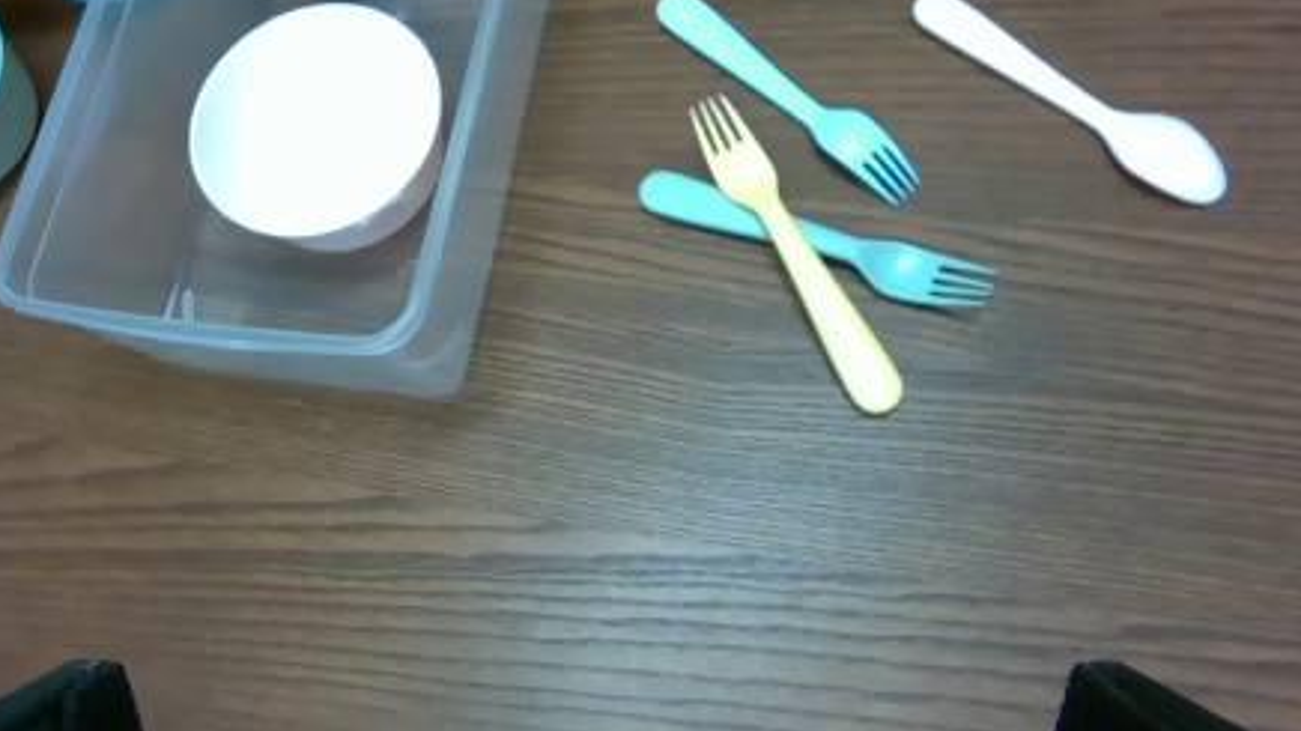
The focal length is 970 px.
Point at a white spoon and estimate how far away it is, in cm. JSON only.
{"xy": [1162, 147], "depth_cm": 41.0}
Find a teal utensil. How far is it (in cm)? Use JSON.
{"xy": [848, 132], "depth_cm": 43.7}
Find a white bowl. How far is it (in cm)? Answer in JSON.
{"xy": [320, 99], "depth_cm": 45.5}
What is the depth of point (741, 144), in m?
0.441
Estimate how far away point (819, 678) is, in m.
0.376
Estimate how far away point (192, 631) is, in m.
0.427
